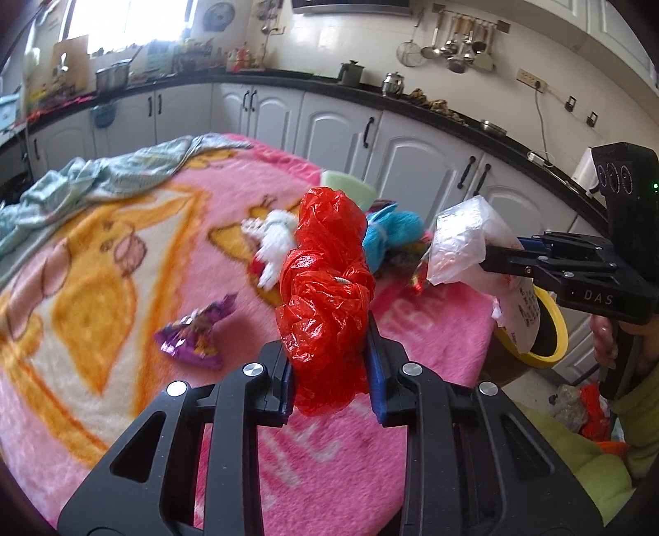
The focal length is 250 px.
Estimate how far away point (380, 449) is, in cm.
15.4
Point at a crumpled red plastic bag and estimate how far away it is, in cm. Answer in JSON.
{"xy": [325, 288], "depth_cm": 10.8}
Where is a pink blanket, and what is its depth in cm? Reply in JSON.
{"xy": [123, 288], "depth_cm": 20.7}
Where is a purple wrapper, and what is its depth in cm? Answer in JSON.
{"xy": [197, 334], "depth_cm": 18.0}
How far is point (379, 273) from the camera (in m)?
0.310
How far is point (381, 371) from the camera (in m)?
0.079
